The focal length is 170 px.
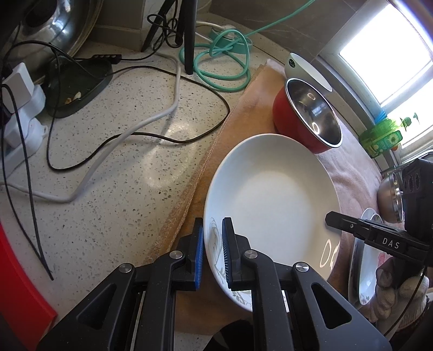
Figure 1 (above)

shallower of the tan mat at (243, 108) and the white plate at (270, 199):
white plate
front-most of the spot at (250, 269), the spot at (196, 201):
spot at (250, 269)
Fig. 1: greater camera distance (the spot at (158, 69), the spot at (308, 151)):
spot at (158, 69)
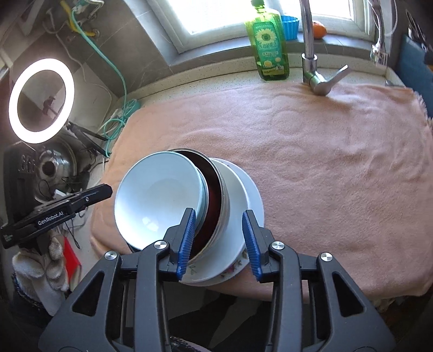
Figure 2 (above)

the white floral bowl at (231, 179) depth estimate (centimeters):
21.7
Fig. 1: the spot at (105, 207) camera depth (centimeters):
14.6
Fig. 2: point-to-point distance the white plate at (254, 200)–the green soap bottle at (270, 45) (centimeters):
36.1
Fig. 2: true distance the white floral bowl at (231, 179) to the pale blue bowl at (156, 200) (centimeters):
9.8
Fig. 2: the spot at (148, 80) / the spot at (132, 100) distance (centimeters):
11.5
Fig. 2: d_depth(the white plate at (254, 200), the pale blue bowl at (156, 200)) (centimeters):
3.3
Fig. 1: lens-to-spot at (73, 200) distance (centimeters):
13.4
